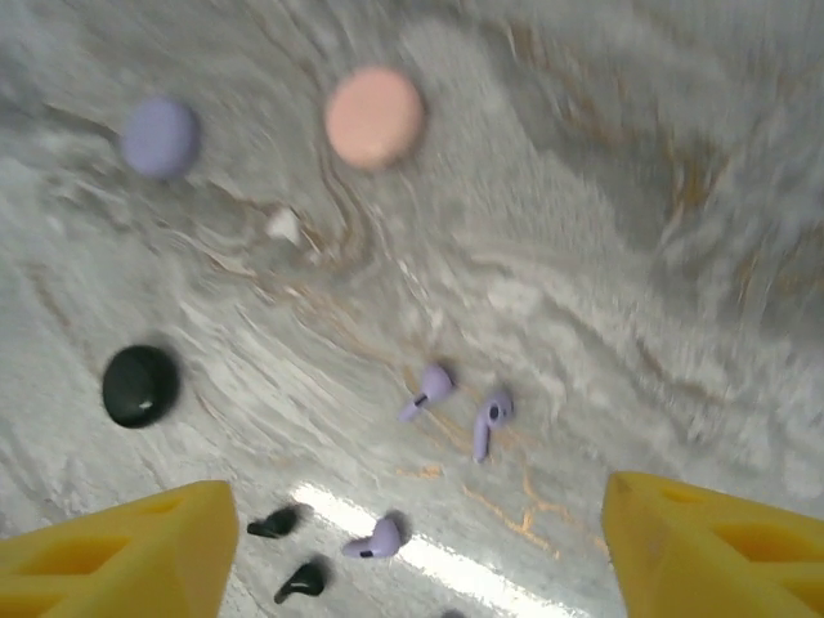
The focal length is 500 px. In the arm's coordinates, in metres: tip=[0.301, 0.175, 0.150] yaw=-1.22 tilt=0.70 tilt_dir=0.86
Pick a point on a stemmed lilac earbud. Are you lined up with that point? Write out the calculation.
Stemmed lilac earbud: pixel (384, 541)
Going straight down, the gripper lands at: (539, 434)
Error right in the picture ≈ -0.072 m
Error up in the picture ≈ -0.048 m
Picture right, in the arm's axes = (cos(yaw), sin(yaw)) = (cos(-1.22), sin(-1.22)) = (0.344, -0.939)
Picture up, in the arm's axes = (-sin(yaw), cos(yaw)) = (0.939, 0.344)
Move = error right * picture right + error up * picture up = -0.072 * (0.344, -0.939) + (-0.048) * (0.939, 0.344) = (-0.070, 0.051) m
Goal = tip + move = (0.301, 0.175) + (-0.070, 0.051) = (0.231, 0.226) m
Length of the move = sqrt((-0.070)^2 + 0.051^2) = 0.087 m
Lined up (within 0.02 m)? 0.087 >= 0.02, so no
